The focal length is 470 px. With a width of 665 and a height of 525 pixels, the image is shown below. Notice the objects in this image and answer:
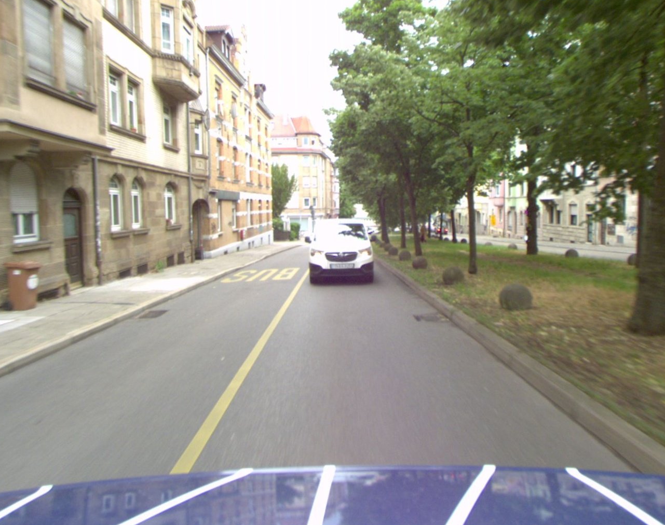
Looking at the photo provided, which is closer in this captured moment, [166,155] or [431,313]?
[431,313]

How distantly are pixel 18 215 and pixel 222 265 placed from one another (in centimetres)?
1157

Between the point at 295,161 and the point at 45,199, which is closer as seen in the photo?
the point at 45,199

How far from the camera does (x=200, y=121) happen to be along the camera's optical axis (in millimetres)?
21222

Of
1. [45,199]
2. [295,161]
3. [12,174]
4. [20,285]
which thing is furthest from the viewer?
[295,161]

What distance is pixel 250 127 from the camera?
112 feet

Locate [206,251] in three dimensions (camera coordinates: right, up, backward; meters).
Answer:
(-6.46, 0.58, -23.88)

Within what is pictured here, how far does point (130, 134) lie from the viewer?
1465 cm

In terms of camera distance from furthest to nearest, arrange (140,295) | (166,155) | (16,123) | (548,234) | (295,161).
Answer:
(295,161)
(548,234)
(166,155)
(140,295)
(16,123)

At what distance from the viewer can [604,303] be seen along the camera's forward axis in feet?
29.1

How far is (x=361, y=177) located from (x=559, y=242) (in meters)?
20.2

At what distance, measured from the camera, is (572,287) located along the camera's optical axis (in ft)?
34.6

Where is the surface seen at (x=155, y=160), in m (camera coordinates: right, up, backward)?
(-6.35, 3.67, -16.56)

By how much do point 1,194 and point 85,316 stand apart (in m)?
2.85

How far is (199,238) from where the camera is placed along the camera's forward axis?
24162 millimetres

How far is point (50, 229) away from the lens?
10.6m

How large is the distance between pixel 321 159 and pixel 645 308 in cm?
7218

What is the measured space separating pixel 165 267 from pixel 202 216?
23.0ft

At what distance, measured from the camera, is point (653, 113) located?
6.99 meters

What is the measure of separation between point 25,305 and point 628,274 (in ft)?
50.1

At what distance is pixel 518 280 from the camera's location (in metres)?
12.7

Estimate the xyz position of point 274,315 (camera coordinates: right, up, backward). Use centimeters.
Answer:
(-114, -100, -913)

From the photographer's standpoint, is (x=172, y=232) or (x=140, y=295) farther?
(x=172, y=232)
